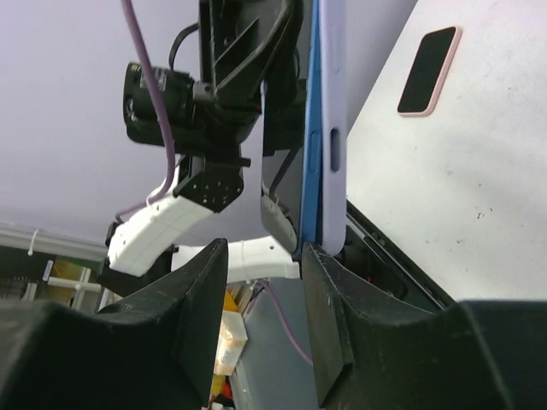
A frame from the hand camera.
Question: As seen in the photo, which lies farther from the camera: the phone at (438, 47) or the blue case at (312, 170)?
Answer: The phone is the more distant one.

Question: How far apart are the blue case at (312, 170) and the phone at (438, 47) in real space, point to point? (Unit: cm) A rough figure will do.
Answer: The distance is about 54 cm.

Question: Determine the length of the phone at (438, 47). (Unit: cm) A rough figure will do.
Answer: It measures roughly 15 cm.

